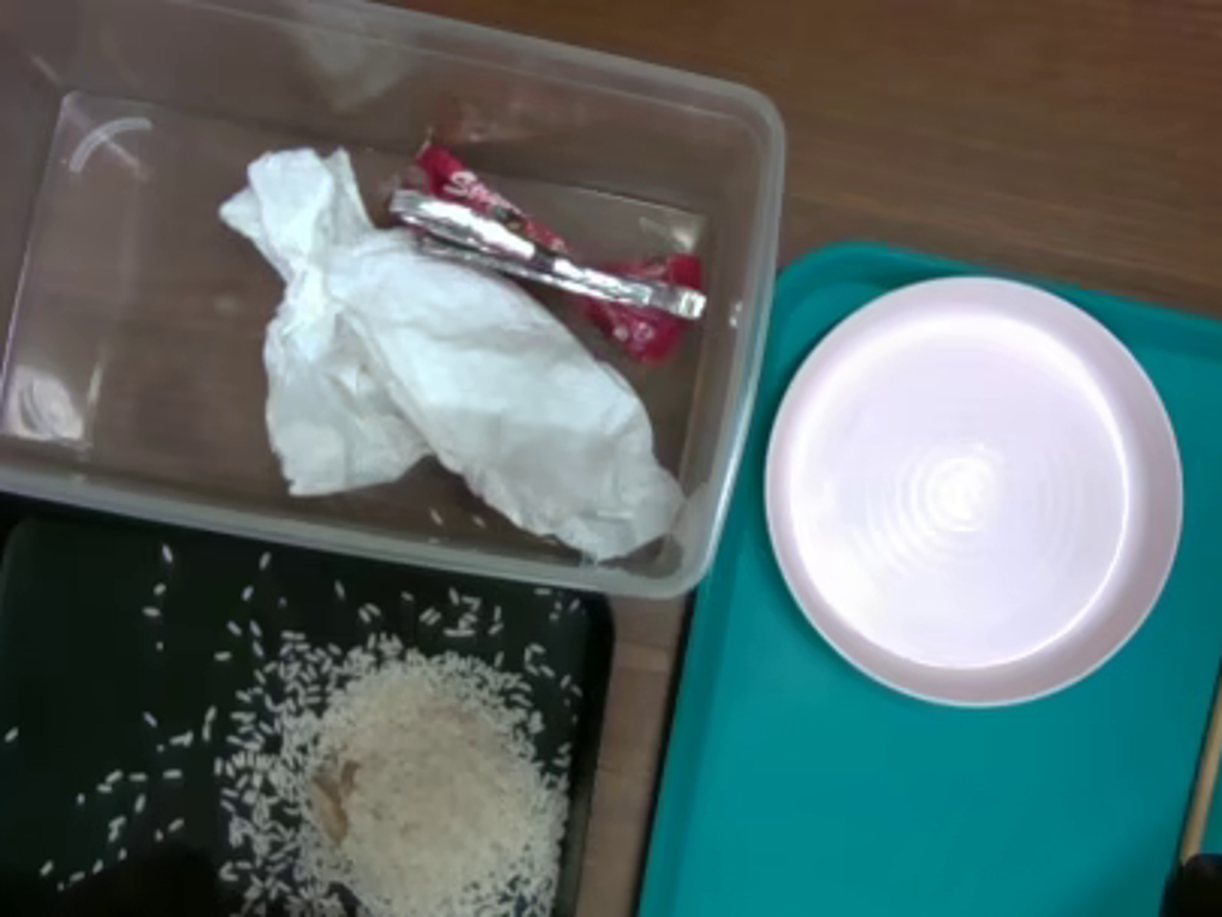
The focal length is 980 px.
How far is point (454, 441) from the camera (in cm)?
39.9
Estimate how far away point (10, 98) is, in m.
0.388
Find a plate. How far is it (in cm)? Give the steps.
Position in the image: (973, 447)
Edge pixels: (974, 279), (974, 704)
Apparent span = 704 - 279 = 425 px
Physical span: about 18.7 cm
Depth = focal length * physical span / apparent span = 980 * 18.7 / 425 = 43.1 cm
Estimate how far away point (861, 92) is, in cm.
45.3
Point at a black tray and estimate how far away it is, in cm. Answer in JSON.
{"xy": [61, 677], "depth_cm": 40.7}
